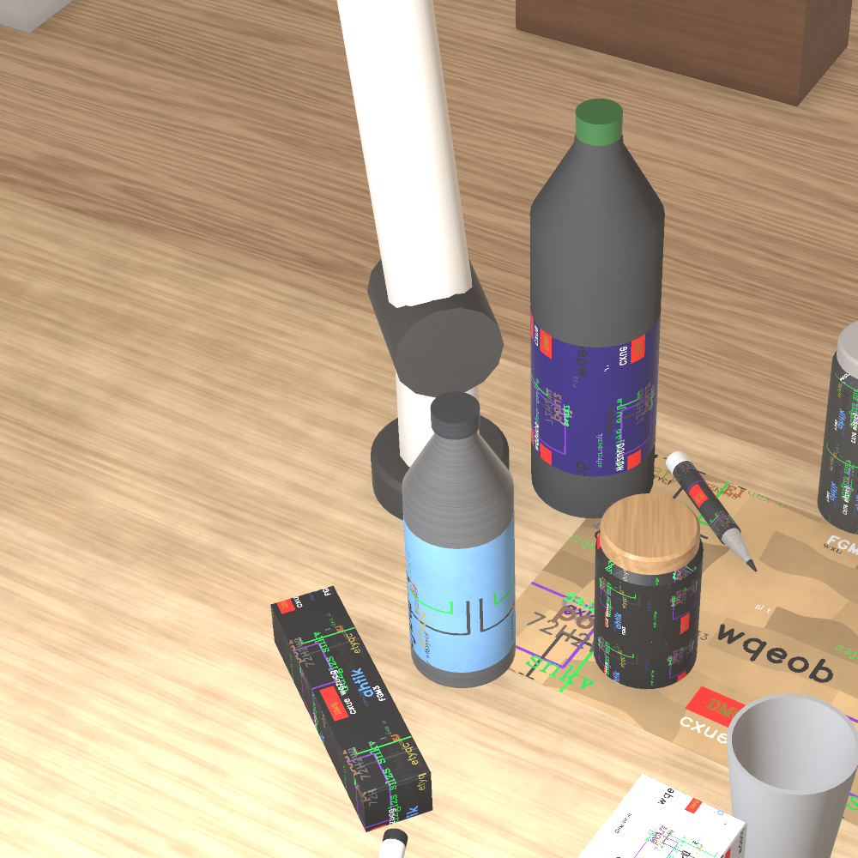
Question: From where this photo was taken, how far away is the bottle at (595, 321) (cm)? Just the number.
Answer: 150

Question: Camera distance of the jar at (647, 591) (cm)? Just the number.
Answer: 143

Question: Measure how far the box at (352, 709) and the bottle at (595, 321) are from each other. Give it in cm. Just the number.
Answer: 30

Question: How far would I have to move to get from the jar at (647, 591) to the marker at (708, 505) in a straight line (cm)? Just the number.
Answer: 19

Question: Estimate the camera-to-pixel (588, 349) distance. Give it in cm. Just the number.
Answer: 152

